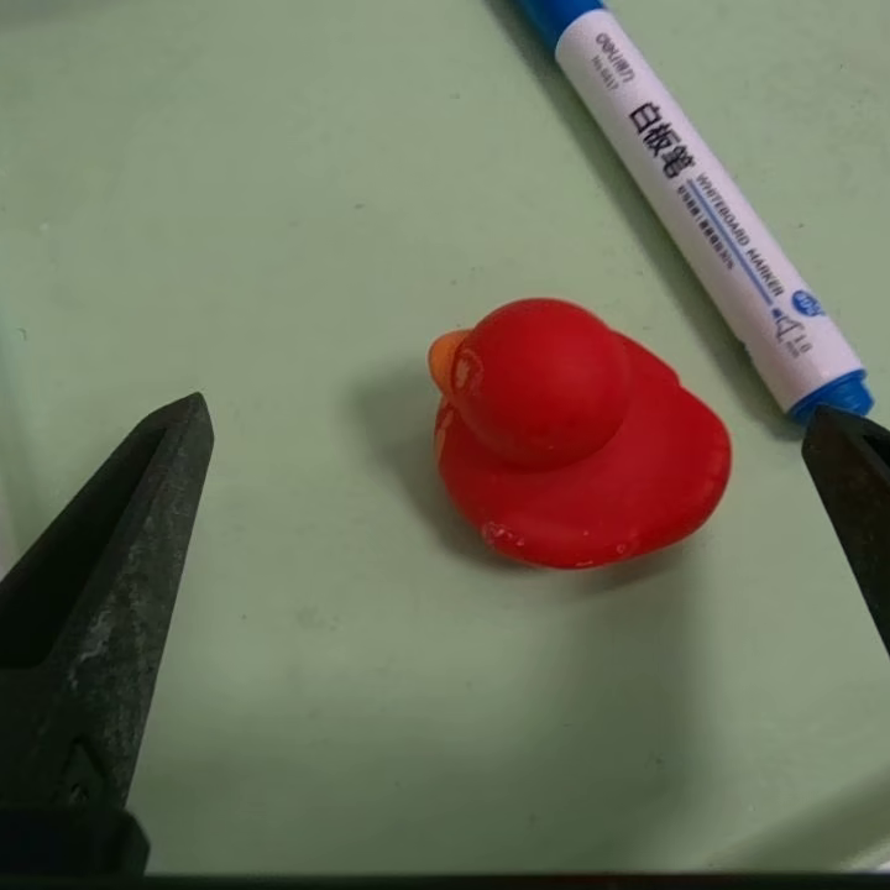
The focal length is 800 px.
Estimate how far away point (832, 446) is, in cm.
11.2
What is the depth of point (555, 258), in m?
0.18
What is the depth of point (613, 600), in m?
0.15
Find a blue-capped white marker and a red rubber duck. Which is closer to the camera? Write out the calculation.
Blue-capped white marker: at (702, 204), depth ≈ 16.7 cm
Red rubber duck: at (579, 436), depth ≈ 12.6 cm
Compare the depths: 12.6 < 16.7
Closer to the camera: red rubber duck
